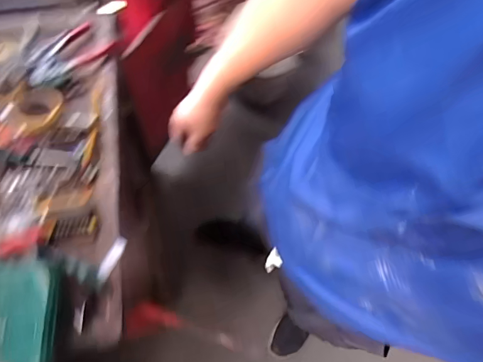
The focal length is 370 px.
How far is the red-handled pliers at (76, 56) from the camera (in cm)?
75.5
